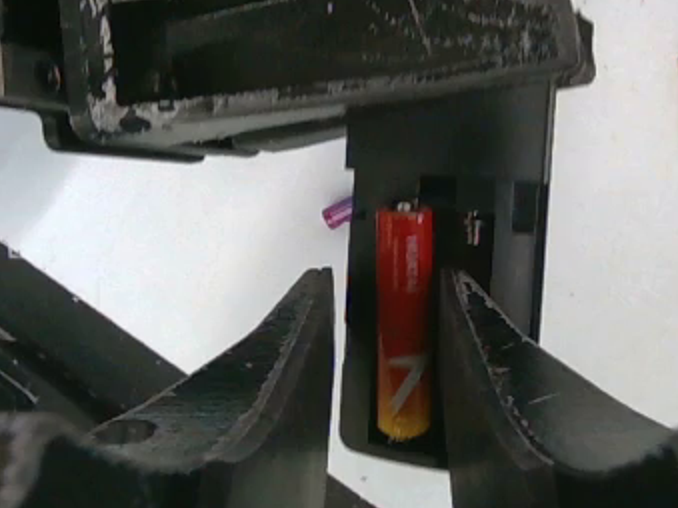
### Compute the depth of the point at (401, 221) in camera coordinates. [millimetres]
139

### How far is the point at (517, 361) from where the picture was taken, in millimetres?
98

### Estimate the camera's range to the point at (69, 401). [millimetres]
385

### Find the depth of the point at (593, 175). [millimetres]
332

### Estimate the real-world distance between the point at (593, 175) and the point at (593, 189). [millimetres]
6

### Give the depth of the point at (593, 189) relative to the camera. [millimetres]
330

